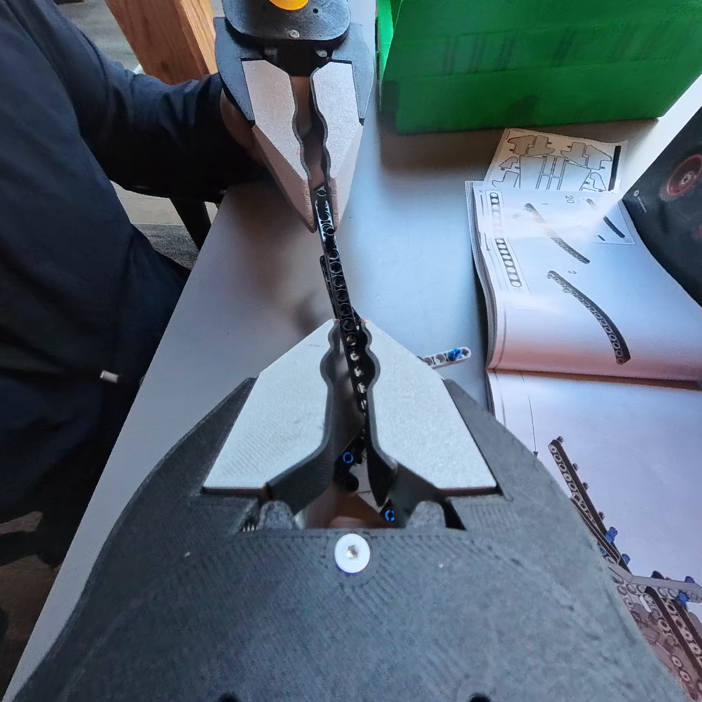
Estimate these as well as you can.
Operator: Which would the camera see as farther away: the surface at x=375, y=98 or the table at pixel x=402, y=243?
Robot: surface at x=375, y=98
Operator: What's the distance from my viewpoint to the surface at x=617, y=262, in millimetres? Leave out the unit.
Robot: 217
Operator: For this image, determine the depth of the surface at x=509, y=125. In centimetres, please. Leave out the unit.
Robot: 30.3
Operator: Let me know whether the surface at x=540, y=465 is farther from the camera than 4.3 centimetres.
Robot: Yes.
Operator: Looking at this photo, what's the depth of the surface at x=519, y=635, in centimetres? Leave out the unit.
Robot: 4.1
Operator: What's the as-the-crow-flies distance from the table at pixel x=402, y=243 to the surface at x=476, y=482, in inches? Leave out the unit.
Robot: 8.8
